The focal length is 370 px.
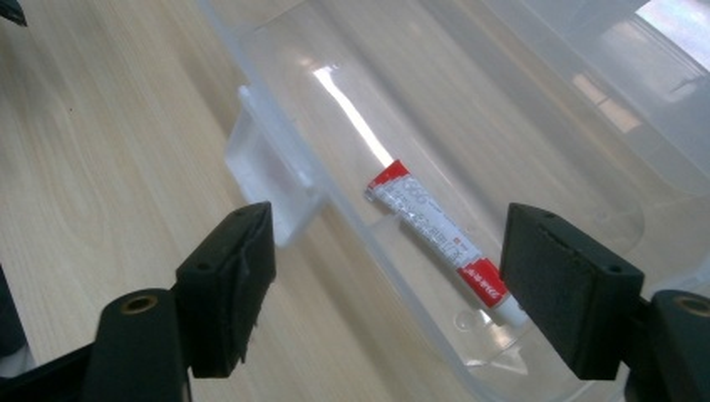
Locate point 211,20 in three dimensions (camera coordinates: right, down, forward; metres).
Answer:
(-0.120, -0.151, 0.304)

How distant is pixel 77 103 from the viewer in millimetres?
288

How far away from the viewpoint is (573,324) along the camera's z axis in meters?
0.07

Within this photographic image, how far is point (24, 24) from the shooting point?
267 millimetres

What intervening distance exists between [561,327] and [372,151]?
20.3cm

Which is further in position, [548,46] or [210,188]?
[548,46]

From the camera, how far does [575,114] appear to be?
27.1cm

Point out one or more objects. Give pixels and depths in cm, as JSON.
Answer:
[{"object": "box", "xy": [536, 109], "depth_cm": 27.3}, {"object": "red-and-white tube", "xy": [439, 238], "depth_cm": 23.0}]

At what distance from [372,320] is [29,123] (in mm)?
305

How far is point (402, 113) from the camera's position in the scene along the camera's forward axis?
10.85 inches

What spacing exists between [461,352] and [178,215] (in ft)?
0.70

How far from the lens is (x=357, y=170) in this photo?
26.3 cm

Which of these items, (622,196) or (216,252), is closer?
(216,252)

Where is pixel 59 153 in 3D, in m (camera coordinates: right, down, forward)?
(-0.225, -0.036, 0.276)

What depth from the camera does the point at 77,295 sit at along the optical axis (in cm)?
24.4

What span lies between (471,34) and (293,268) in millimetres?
232

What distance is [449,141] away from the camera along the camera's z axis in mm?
268

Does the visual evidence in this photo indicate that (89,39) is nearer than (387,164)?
No
